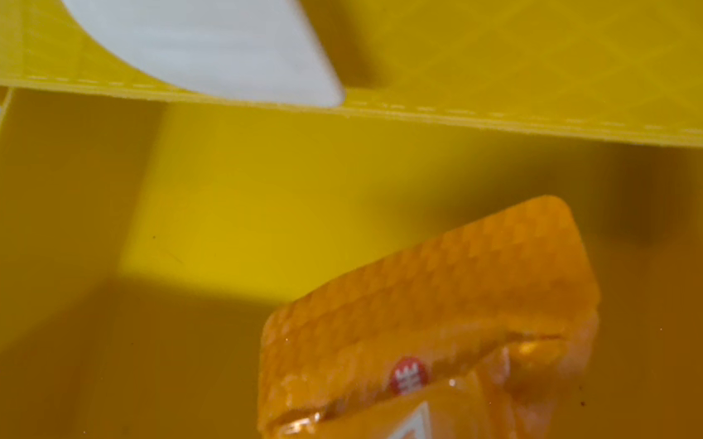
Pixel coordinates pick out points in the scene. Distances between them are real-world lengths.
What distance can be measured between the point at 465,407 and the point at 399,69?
5.2 centimetres

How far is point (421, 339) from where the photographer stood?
0.096 m

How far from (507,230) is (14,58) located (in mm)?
106

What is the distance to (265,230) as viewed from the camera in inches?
7.85

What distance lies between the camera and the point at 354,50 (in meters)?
0.092

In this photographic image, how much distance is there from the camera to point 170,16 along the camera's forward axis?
87mm

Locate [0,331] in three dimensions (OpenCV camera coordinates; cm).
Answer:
(-9.3, 2.8, 16.8)

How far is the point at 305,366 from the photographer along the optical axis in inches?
4.17

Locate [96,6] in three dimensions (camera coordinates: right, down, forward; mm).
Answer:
(-37, -29, 88)

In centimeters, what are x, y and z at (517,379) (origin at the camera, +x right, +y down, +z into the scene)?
(2.7, 2.4, 8.8)

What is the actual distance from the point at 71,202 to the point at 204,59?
0.361 feet

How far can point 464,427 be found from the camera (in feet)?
0.267

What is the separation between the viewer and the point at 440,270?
0.342ft

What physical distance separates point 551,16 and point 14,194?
0.151m

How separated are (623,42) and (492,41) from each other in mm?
19

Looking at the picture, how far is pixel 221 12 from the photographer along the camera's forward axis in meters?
0.084

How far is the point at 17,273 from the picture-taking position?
0.171 m

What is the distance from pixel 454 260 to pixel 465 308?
0.011m
